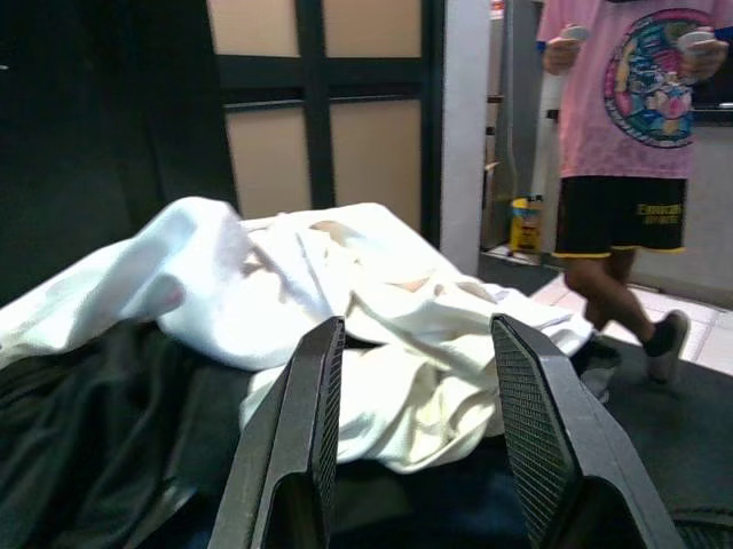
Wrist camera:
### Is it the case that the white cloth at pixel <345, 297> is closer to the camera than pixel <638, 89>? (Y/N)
Y

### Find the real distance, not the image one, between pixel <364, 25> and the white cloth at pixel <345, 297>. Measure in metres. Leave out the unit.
0.845

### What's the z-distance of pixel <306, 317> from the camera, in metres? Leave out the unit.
0.226

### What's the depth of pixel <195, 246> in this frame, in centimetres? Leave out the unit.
22.5

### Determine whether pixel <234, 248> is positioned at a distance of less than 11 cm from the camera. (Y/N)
N

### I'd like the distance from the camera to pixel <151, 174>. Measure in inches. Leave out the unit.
18.3

